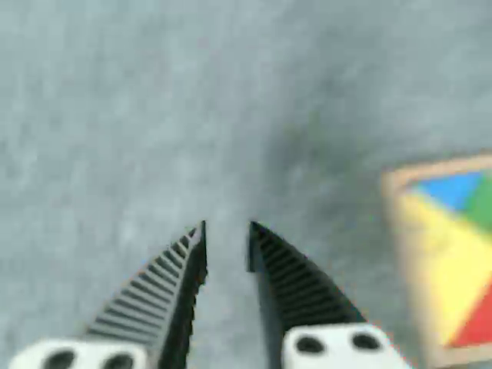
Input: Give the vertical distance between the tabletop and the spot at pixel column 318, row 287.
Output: Measured up from the tabletop, the spot at pixel column 318, row 287 is at 12.0cm.
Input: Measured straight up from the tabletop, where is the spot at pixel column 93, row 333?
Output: Relative to the tabletop, the height of the spot at pixel column 93, row 333 is 13.7cm.
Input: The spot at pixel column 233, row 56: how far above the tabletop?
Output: Measured up from the tabletop, the spot at pixel column 233, row 56 is at 0.0cm.
